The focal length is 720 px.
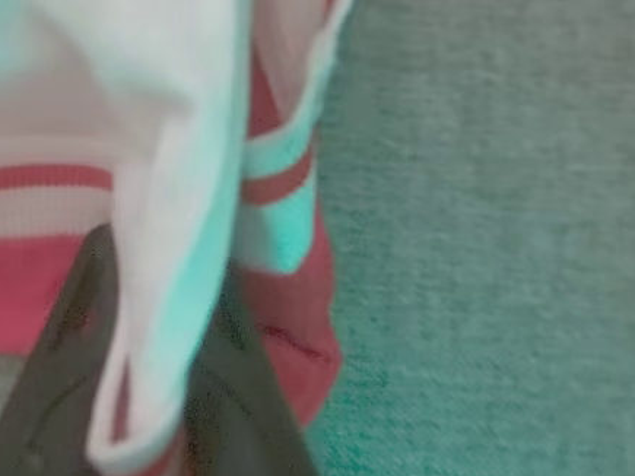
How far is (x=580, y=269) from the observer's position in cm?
11.7

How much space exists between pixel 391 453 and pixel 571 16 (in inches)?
2.72

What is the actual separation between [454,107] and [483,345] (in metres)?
0.035

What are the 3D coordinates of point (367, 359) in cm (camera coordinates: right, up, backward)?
(0.7, -1.8, -11.2)

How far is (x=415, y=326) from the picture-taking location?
113 mm

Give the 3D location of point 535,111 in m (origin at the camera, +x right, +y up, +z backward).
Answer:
(0.031, 0.019, -0.114)

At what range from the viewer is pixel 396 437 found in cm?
11.3

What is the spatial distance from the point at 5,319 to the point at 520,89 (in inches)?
3.25

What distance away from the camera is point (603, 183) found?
11.7 centimetres

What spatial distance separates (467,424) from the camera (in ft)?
0.378

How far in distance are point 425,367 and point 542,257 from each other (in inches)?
0.91

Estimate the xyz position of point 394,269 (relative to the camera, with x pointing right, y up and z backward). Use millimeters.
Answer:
(11, -4, -112)

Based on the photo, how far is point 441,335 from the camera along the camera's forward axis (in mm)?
114

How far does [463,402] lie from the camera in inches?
4.52

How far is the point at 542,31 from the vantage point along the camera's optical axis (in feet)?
0.374

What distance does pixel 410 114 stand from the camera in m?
0.111
